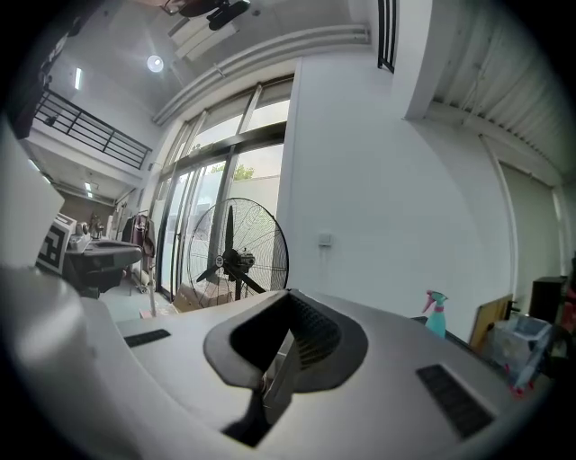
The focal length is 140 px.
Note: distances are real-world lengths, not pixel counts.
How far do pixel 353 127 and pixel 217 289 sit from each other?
2011 mm

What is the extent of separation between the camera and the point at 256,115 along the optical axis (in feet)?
6.339

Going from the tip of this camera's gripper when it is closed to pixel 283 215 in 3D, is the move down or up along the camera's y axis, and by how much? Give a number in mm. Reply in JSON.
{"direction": "up", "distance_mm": 125}

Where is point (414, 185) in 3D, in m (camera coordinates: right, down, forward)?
(0.947, -0.297, 0.809)

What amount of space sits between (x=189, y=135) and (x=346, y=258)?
4.006 metres

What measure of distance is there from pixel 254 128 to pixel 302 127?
1.084 meters

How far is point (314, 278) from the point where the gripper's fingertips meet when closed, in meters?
0.888

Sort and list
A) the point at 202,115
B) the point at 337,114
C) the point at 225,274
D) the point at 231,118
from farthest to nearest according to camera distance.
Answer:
1. the point at 202,115
2. the point at 231,118
3. the point at 337,114
4. the point at 225,274

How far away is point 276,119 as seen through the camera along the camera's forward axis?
1.734m

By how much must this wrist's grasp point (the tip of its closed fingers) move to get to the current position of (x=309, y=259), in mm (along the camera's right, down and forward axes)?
(140, 198, 846)

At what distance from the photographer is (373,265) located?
81.2 centimetres

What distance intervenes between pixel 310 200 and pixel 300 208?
0.104 m

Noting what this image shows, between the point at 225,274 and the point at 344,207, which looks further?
the point at 344,207

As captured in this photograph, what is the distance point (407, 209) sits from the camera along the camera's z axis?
803 millimetres

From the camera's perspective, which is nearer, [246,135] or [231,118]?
[246,135]

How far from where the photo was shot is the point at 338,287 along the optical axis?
851 mm

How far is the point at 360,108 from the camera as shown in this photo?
3.481ft

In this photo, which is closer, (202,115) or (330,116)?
(330,116)

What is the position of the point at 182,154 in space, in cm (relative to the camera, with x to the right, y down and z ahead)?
(-238.6, -155.0, 233.5)

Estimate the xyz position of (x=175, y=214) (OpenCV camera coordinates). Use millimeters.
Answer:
(-2079, -180, 2019)

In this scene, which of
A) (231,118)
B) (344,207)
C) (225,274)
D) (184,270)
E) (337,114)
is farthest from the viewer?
(231,118)

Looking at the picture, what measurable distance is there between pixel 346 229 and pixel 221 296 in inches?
46.33

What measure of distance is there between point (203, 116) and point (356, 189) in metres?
3.926

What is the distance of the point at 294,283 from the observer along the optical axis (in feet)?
3.099

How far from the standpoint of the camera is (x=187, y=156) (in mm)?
2197

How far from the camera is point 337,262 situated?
0.890 meters

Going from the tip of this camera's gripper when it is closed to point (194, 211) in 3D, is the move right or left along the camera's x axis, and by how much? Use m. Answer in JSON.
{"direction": "left", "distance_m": 1.467}
